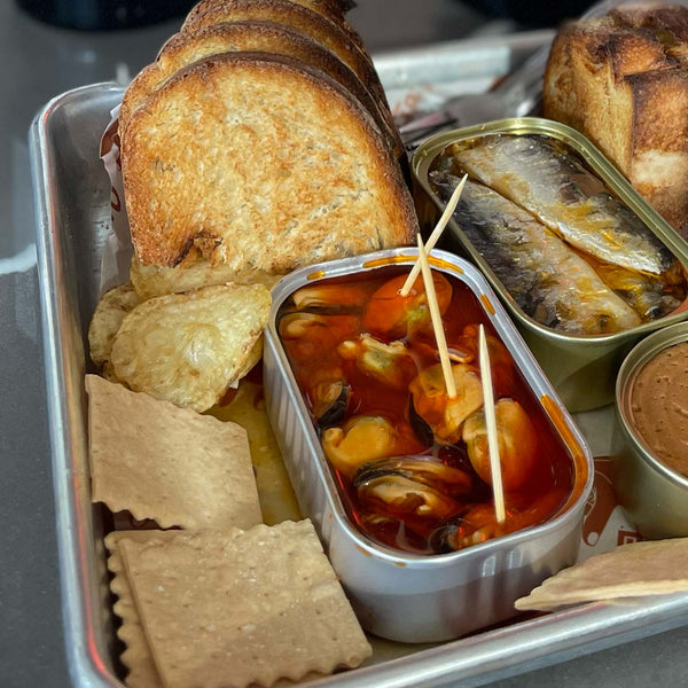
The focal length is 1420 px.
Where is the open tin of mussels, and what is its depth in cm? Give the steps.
Location: (384, 486)
Endpoints: (326, 263), (501, 620)
Apparent size = sqrt((501 - 326)^2 + (620 - 263)^2) = 398 px
Physical size: about 10.8 cm
Depth = focal length * physical size / apparent size = 1420 * 10.8 / 398 = 38.5 cm
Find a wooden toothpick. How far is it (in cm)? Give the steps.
Location: (491, 427)
Endpoints: (482, 323), (500, 521)
Apparent size = sqrt((500 - 482)^2 + (521 - 323)^2) = 199 px
Physical size: about 5.2 cm
Depth = focal length * physical size / apparent size = 1420 * 5.2 / 199 = 37.1 cm
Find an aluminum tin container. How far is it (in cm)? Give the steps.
Location: (395, 572)
Endpoints: (319, 266), (481, 627)
Apparent size = sqrt((481 - 319)^2 + (627 - 266)^2) = 396 px
Physical size: about 10.5 cm
Depth = focal length * physical size / apparent size = 1420 * 10.5 / 396 = 37.7 cm
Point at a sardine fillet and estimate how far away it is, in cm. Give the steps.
Location: (564, 200)
Endpoints: (454, 147), (667, 266)
Apparent size = sqrt((667 - 454)^2 + (266 - 147)^2) = 244 px
Physical size: about 8.2 cm
Depth = focal length * physical size / apparent size = 1420 * 8.2 / 244 = 47.7 cm
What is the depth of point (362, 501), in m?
0.38
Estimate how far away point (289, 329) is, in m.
0.42
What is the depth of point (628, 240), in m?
0.47
